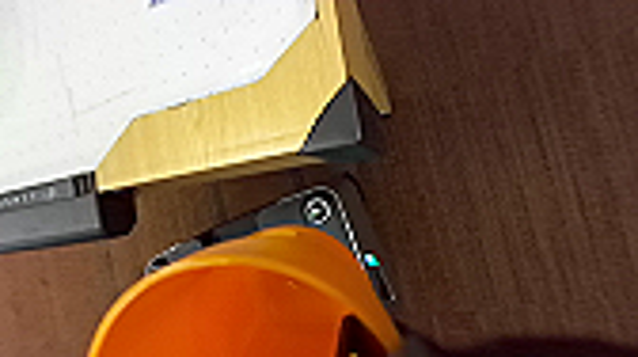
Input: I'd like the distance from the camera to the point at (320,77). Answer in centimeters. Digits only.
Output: 26.3
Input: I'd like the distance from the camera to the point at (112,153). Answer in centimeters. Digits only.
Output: 34.2
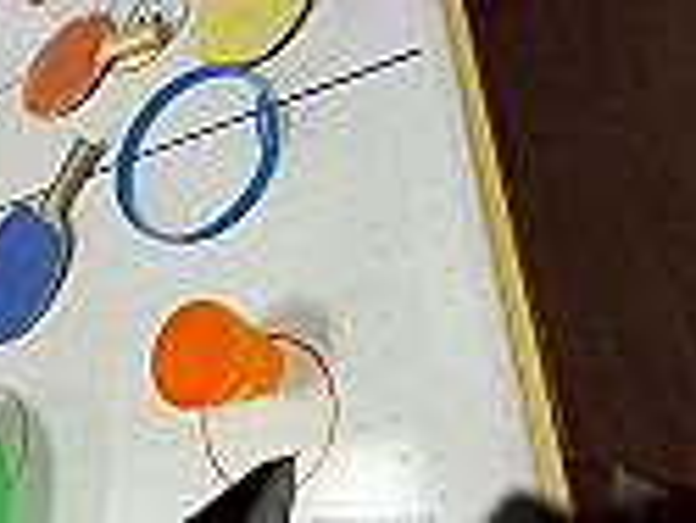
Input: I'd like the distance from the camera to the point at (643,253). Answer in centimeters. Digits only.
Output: 98.4
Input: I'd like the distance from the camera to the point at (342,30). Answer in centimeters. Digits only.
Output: 48.9
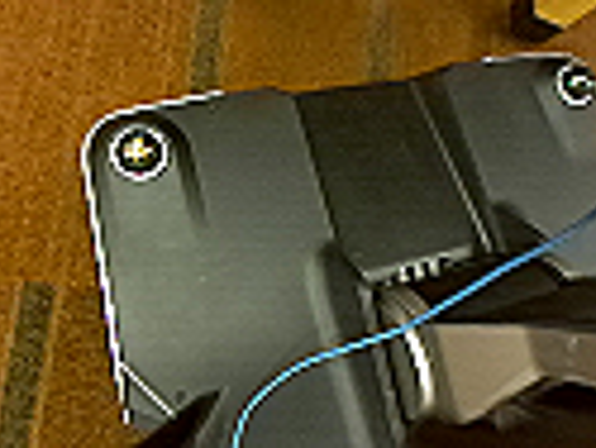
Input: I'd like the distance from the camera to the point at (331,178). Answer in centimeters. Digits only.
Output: 49.0
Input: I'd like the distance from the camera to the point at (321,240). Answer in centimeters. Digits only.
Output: 43.1
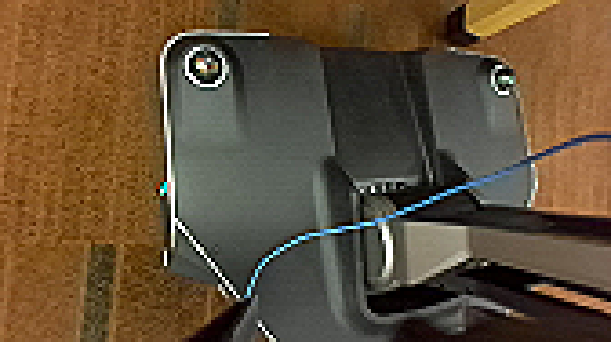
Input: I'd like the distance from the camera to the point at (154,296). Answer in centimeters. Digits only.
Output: 65.2
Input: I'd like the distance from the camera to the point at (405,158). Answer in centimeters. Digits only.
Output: 55.0
